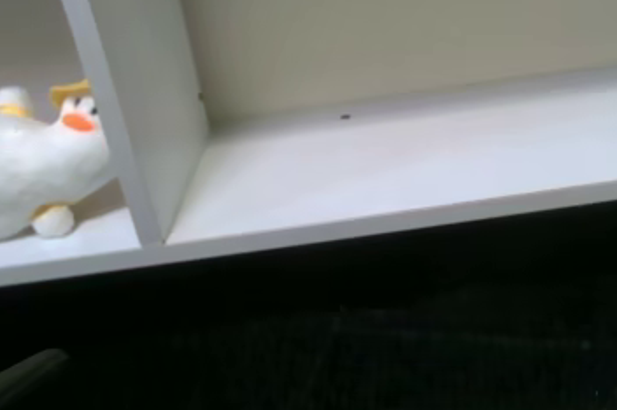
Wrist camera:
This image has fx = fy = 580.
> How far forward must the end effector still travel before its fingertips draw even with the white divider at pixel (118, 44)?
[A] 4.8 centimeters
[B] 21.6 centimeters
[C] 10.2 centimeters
B
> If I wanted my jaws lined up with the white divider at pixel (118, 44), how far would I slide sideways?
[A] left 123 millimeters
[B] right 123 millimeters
A
